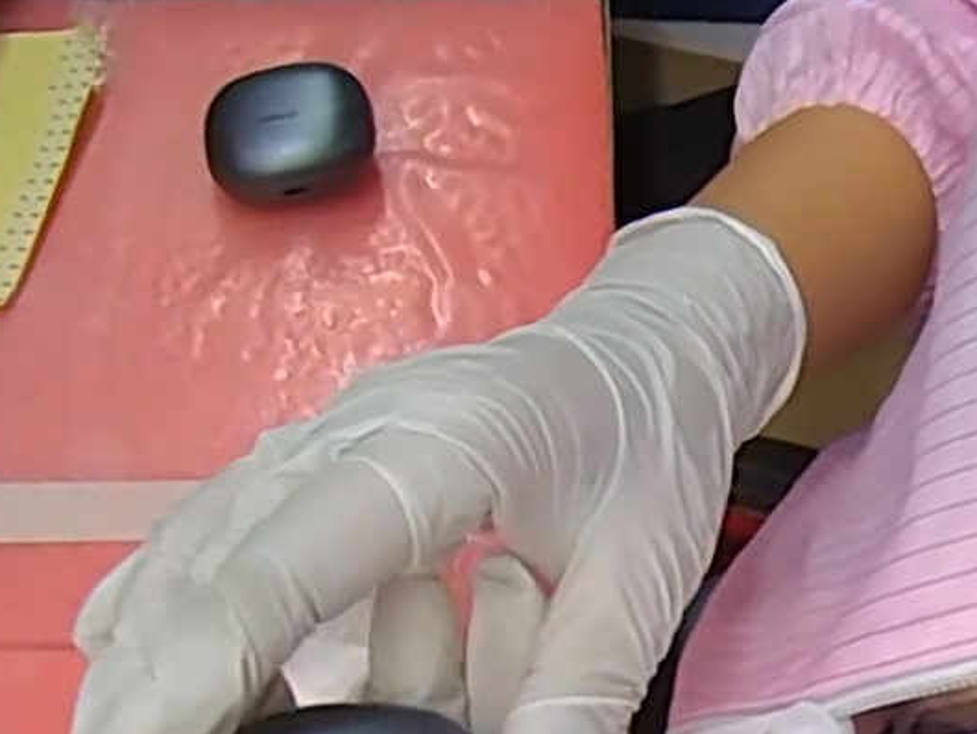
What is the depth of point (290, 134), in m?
0.402
